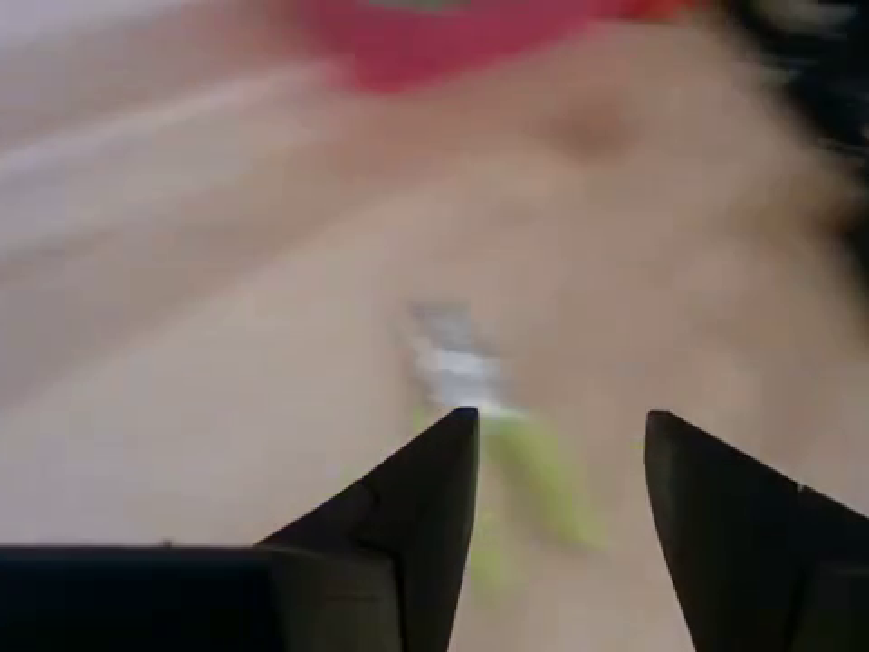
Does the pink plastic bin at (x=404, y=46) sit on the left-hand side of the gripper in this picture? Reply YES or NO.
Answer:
YES
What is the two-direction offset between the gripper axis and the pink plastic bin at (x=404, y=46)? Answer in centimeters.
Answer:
left by 6.7 centimeters; up by 9.4 centimeters
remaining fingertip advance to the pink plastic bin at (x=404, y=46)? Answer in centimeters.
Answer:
around 26.2 centimeters
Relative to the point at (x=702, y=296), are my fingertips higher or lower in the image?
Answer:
lower
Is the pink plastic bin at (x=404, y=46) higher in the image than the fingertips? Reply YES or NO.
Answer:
YES
